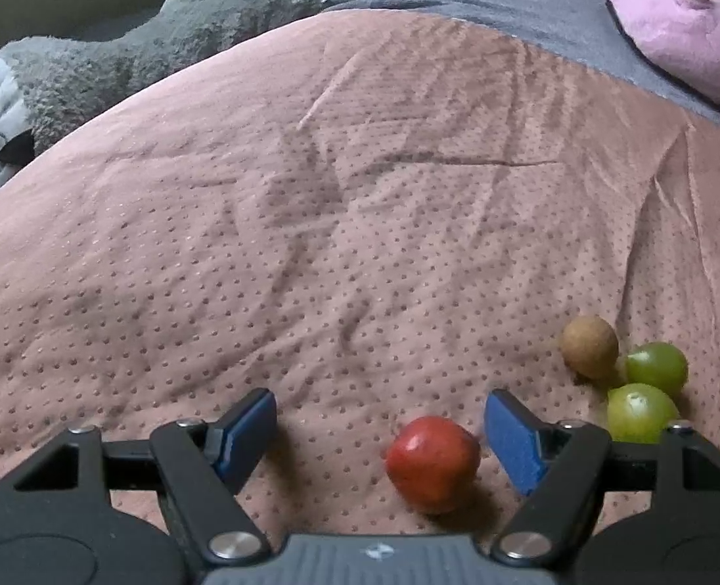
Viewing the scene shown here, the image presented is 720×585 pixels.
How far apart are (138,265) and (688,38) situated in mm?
566

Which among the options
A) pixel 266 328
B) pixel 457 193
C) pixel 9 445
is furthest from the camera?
pixel 457 193

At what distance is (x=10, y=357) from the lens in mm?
154

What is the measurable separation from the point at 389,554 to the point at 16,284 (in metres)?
0.194

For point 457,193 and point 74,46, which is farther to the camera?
point 74,46

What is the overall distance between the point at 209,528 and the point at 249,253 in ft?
0.513

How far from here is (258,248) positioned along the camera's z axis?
0.214 m

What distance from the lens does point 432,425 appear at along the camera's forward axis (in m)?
0.152

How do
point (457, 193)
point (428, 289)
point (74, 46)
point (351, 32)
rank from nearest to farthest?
1. point (428, 289)
2. point (457, 193)
3. point (351, 32)
4. point (74, 46)

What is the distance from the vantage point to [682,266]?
0.792ft

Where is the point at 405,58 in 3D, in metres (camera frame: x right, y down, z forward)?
(0.034, -0.178, 0.344)

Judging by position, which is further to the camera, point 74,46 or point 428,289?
point 74,46

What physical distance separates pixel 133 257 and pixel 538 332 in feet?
0.588

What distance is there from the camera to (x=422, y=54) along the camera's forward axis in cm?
35.3

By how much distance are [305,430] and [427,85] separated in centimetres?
25.9

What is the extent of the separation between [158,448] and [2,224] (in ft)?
0.624

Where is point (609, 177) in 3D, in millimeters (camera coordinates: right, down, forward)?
(163, -75, 285)

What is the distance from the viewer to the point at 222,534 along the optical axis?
0.212 ft

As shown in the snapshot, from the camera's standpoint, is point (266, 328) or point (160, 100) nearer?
point (266, 328)

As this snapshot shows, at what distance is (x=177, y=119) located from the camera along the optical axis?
265 mm

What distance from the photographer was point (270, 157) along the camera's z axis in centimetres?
25.3

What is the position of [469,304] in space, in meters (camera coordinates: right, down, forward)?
(0.048, 0.005, 0.211)

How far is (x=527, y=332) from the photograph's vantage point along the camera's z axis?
0.205 meters
